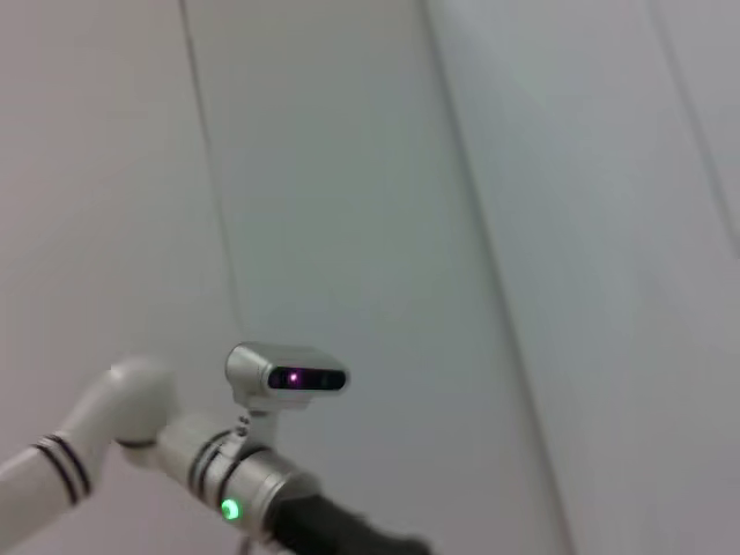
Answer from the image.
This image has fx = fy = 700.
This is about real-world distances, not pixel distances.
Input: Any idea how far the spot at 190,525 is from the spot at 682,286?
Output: About 57.4 cm.
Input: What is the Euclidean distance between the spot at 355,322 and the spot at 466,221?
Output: About 23.0 cm.
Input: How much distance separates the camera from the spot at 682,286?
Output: About 67.5 cm.
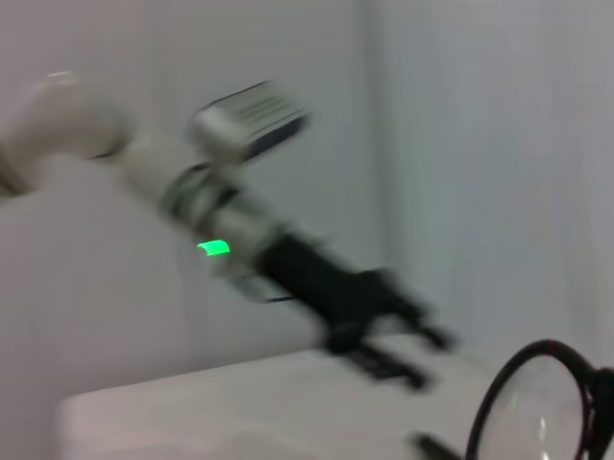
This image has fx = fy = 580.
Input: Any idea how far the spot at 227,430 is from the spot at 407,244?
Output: About 49.4 cm.
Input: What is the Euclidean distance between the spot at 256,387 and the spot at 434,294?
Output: About 35.1 cm.
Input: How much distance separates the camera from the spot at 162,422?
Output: About 76.1 cm.
